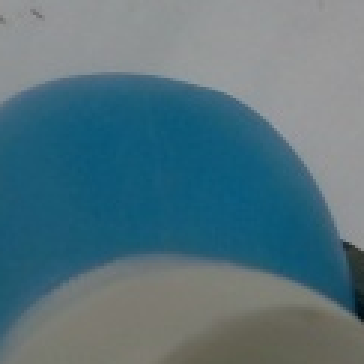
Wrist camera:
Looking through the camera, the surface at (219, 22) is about 24 cm away.
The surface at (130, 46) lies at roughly 23 cm from the camera.
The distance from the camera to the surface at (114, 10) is 23 cm.
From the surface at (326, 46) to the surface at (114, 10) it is 8 cm.
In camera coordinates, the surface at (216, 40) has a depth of 24 cm.
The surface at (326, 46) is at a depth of 25 cm.
